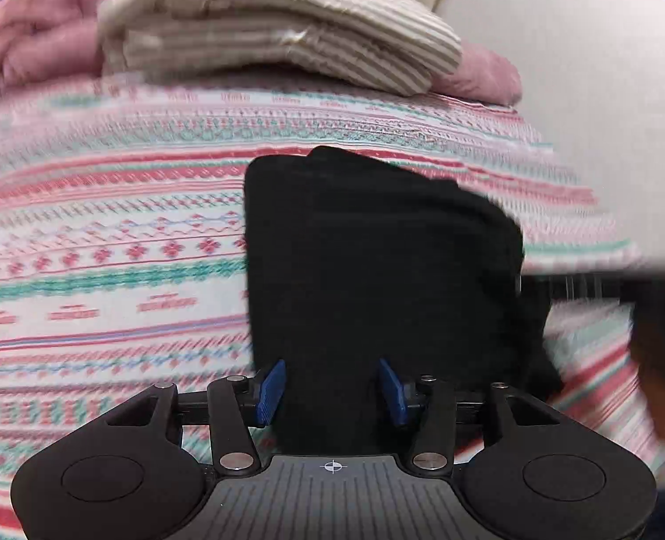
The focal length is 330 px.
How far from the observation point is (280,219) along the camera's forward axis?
225 millimetres

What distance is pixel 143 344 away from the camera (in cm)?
17.5

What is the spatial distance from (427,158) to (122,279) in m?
0.369

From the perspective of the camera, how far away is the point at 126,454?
0.053 meters

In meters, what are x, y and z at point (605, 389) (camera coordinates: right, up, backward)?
(0.275, -0.116, -0.231)

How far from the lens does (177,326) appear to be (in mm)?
188

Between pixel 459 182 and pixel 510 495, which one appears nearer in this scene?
pixel 510 495

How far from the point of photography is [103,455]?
5.1cm

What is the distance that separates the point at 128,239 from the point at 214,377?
131mm

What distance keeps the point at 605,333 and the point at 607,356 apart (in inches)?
1.52

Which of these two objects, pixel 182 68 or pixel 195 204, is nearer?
pixel 195 204

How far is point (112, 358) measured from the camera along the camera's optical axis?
0.535 feet

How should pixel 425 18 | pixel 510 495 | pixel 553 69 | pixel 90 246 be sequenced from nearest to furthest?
pixel 510 495
pixel 90 246
pixel 425 18
pixel 553 69

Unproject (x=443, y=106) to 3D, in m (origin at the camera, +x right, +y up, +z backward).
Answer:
(0.223, 0.334, -0.586)

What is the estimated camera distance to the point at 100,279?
190mm

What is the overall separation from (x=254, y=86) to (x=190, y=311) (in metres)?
0.371

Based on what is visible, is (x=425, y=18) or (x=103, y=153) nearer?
(x=103, y=153)

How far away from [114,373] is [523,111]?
177.2 centimetres

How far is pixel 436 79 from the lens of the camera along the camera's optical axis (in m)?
0.600

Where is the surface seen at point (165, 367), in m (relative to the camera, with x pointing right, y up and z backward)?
(-0.099, -0.057, -0.171)

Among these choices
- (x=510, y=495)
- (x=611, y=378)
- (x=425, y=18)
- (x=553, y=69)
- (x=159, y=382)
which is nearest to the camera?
(x=510, y=495)

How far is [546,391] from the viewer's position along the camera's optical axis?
20.5 centimetres

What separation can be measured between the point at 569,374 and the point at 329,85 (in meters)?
0.521
